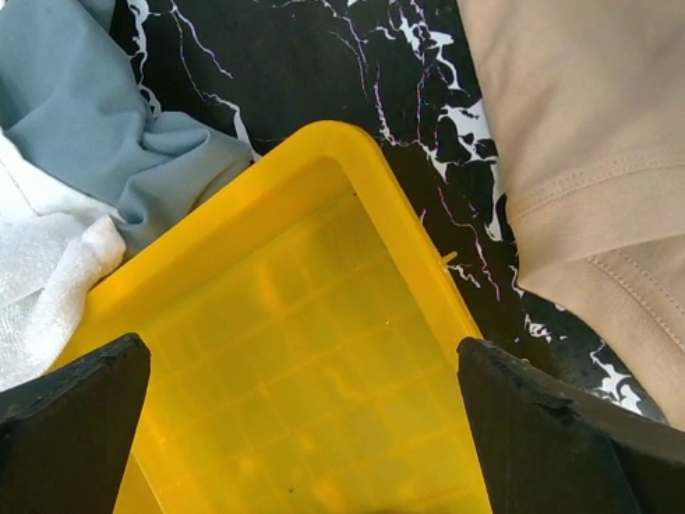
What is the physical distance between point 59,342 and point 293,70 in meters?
0.157

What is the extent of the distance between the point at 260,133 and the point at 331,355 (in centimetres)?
11.1

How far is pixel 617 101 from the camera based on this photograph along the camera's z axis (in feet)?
0.648

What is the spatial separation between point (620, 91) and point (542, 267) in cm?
6.7

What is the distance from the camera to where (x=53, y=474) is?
93 millimetres

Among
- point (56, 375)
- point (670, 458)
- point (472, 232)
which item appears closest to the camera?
point (670, 458)

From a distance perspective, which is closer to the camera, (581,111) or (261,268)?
(581,111)

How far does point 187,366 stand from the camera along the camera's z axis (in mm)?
292

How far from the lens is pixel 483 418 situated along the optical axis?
13.4 cm

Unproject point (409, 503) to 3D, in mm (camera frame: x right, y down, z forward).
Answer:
(32, 117, 254)

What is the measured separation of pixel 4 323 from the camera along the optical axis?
0.751 ft

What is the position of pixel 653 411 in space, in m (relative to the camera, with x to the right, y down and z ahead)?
(0.120, 0.060, 0.213)

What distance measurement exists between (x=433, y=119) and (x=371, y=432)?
0.474 feet

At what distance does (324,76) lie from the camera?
0.805ft

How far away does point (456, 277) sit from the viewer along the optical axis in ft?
0.769

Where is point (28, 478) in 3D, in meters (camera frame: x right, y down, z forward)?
(-0.052, 0.036, 0.084)

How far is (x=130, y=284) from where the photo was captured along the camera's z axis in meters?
0.224

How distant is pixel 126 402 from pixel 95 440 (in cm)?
1.8

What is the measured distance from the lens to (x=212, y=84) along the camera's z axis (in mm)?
267

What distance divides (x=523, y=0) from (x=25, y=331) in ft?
0.795

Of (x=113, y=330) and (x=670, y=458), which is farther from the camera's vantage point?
(x=113, y=330)

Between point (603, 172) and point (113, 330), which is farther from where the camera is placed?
point (113, 330)

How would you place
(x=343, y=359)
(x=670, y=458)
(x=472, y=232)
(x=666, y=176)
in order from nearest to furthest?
(x=670, y=458), (x=666, y=176), (x=472, y=232), (x=343, y=359)
